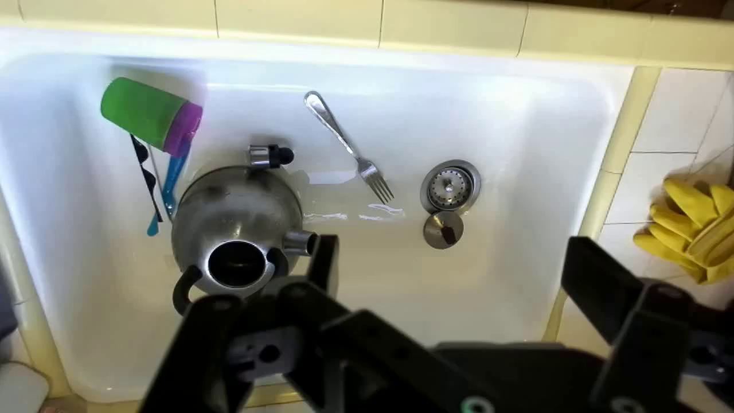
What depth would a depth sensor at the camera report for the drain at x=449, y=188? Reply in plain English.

The z-distance from the camera to the drain at x=449, y=188 is 0.736 m.

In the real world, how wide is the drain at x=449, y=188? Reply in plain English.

A gripper closing on the drain at x=449, y=188 needs an opening of about 0.107 m.

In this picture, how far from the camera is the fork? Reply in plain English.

Seen from the camera, the fork lies at a depth of 0.677 m.

